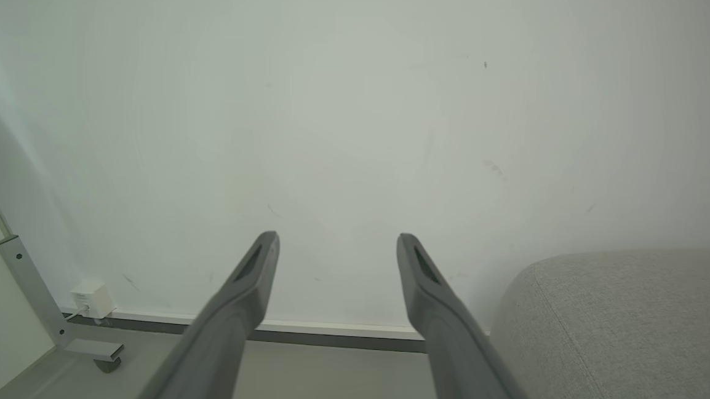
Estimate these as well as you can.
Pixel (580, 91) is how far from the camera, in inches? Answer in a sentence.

The camera sees pixel (580, 91) at a depth of 18 inches.

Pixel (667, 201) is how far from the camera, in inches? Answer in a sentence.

The camera sees pixel (667, 201) at a depth of 19 inches.

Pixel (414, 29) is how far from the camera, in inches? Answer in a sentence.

The camera sees pixel (414, 29) at a depth of 19 inches.

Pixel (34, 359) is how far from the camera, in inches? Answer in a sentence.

The camera sees pixel (34, 359) at a depth of 24 inches.

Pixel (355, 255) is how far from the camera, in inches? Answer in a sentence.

The camera sees pixel (355, 255) at a depth of 25 inches.

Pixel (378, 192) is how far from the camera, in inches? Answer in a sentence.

The camera sees pixel (378, 192) at a depth of 22 inches.

